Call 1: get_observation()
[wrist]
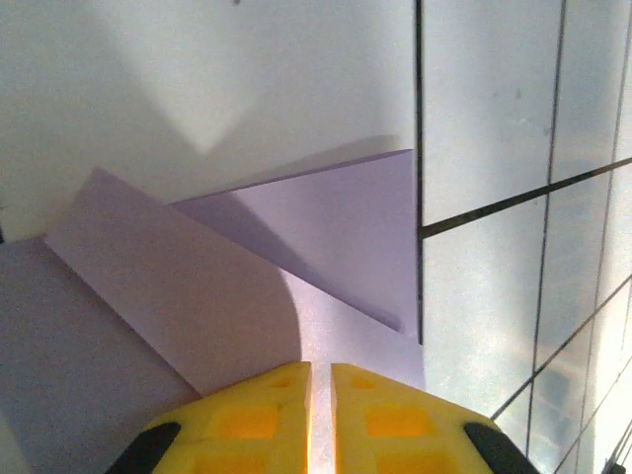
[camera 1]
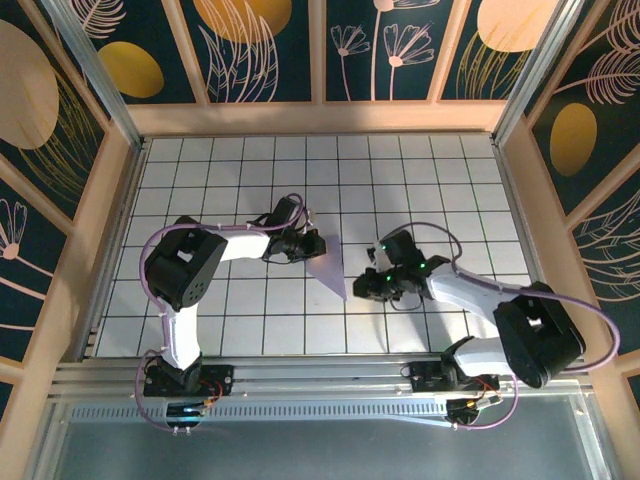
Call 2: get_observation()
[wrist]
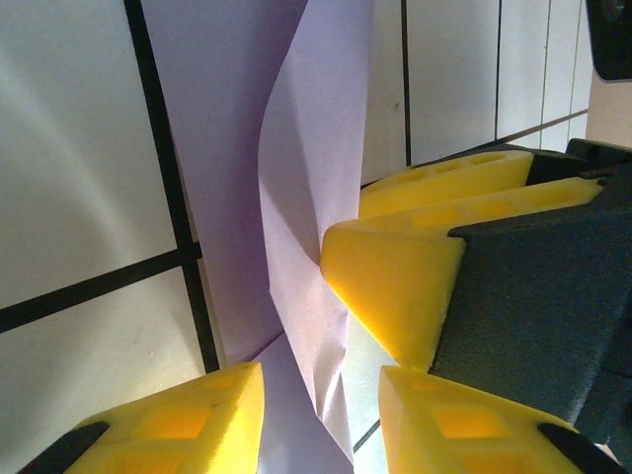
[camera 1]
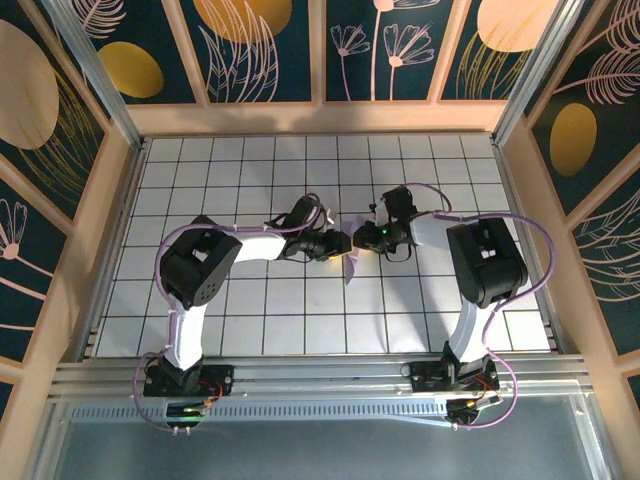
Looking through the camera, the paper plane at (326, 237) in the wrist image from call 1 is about 95 mm away.
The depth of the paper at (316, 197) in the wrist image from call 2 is 104 mm.
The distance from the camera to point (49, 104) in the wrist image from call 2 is 65 mm.
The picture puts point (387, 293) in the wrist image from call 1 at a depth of 114 mm.
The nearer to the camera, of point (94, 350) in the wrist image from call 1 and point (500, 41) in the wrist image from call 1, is point (94, 350) in the wrist image from call 1.
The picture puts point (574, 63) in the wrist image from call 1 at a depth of 177 mm.
